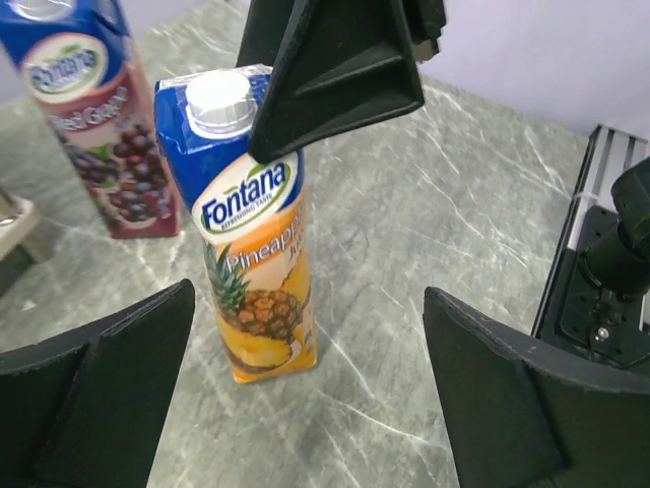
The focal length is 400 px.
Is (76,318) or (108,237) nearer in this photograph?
(76,318)

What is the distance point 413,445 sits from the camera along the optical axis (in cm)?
31.9

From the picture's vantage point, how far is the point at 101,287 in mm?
381

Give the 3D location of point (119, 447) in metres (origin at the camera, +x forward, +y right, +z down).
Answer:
(0.098, -0.051, 0.050)

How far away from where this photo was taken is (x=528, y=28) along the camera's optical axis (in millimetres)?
558

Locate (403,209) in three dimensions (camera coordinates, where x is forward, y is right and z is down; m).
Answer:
(0.468, 0.094, -0.043)

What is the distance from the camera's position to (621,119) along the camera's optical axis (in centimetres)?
57.5

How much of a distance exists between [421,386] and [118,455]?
0.964 feet

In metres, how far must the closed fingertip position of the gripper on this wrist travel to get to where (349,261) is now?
0.272

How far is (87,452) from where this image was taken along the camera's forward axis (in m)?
0.085

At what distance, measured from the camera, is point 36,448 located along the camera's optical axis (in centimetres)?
7.0

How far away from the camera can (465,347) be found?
0.105 meters

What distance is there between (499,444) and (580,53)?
2.106ft

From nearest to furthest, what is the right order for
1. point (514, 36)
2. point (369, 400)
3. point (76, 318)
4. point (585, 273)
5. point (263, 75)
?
1. point (263, 75)
2. point (369, 400)
3. point (76, 318)
4. point (585, 273)
5. point (514, 36)

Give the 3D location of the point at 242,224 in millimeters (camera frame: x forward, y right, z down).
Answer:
(205, -42, -11)

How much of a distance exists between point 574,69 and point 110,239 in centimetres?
65.0

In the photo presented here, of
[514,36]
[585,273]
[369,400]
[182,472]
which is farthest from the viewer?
[514,36]

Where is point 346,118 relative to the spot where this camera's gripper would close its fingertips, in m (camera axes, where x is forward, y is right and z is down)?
(0.027, 0.016, -0.074)

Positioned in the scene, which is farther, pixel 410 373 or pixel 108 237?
pixel 108 237

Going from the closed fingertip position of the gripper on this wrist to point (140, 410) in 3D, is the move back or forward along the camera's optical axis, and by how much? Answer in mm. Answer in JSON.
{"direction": "back", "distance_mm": 41}

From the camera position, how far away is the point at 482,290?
1.345 ft

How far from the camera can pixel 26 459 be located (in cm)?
6.9

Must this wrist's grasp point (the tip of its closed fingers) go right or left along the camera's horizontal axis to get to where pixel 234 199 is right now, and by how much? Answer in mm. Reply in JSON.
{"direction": "left", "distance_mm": 38}

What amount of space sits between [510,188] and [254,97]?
1.375 ft

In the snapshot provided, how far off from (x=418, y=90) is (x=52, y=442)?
0.532ft

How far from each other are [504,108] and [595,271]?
1.025 feet

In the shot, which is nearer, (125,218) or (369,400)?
(369,400)
